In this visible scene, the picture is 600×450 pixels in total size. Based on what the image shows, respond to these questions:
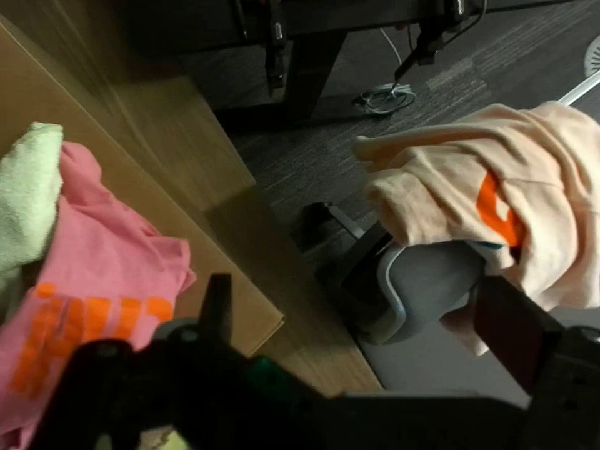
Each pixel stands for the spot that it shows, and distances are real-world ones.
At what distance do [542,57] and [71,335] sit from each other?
164.9 cm

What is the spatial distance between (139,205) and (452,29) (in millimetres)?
447

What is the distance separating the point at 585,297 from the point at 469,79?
127.6 centimetres

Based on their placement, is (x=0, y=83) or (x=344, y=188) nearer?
(x=0, y=83)

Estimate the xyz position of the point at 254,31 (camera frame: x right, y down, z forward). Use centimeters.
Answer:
(-5.8, -24.6, 58.2)

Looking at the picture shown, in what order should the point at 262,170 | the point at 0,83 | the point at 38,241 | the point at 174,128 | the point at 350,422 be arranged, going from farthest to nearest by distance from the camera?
the point at 262,170
the point at 174,128
the point at 0,83
the point at 38,241
the point at 350,422

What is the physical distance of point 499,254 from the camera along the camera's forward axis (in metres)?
0.347

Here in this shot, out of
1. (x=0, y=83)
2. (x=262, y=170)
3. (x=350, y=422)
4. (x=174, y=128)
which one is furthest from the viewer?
(x=262, y=170)

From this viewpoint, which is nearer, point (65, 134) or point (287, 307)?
point (65, 134)

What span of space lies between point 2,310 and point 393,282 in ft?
1.071

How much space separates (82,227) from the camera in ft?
1.182

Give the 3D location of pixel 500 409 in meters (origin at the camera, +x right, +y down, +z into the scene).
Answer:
(0.040, 0.037, 0.095)

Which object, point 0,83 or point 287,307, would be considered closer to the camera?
point 0,83

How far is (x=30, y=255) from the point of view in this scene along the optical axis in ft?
1.121

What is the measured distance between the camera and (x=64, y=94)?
409mm

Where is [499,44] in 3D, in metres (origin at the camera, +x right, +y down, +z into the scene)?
(0.634, -0.576, 1.515)

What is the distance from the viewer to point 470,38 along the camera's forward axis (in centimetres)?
150.3

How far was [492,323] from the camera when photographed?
0.502 ft

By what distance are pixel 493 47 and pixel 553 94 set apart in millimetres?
245

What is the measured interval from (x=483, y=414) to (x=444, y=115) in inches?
59.59

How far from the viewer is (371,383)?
70.5 cm

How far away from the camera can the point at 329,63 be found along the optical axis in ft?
3.085

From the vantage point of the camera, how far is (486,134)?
37.0cm
